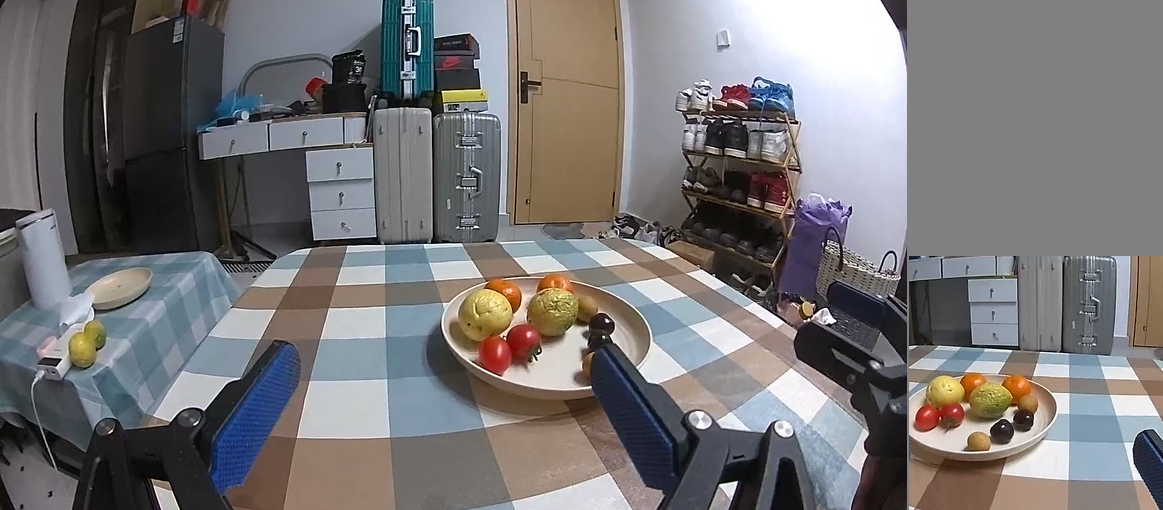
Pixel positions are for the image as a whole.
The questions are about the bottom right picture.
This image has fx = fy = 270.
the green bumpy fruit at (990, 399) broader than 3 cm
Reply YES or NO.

YES

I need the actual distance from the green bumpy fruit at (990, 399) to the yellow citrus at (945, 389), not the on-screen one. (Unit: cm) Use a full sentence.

The actual distance between the green bumpy fruit at (990, 399) and the yellow citrus at (945, 389) is close to 6.5 cm.

